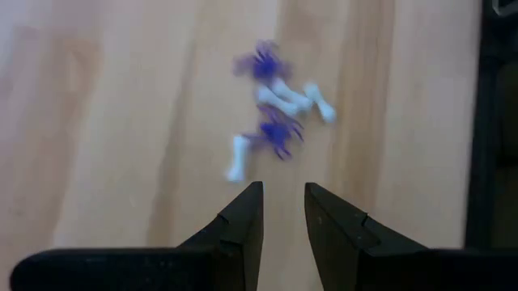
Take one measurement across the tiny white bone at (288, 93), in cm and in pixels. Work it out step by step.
Real size: about 2.7 cm
Opposite edges: (272, 82), (310, 108)
Size in pixels = sqrt((310 - 272)^2 + (108 - 82)^2) = 46 px
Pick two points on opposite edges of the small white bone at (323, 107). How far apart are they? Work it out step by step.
Real size: about 2.7 cm
Opposite edges: (307, 83), (333, 121)
Size in pixels = sqrt((333 - 307)^2 + (121 - 83)^2) = 46 px
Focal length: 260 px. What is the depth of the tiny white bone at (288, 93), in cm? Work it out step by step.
Distance = focal length * real size / size in pixels = 260 * 2.7 / 46 = 15.3 cm
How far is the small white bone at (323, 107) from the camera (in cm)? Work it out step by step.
Distance = focal length * real size / size in pixels = 260 * 2.7 / 46 = 15.3 cm
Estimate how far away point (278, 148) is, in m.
0.149
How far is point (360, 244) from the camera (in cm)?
6.0
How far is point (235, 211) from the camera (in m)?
0.077
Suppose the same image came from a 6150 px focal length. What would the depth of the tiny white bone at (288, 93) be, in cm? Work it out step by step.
Distance = focal length * real size / size in pixels = 6150 * 2.7 / 46 = 361.0 cm
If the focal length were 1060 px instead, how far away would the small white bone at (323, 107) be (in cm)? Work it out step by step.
Distance = focal length * real size / size in pixels = 1060 * 2.7 / 46 = 62.2 cm
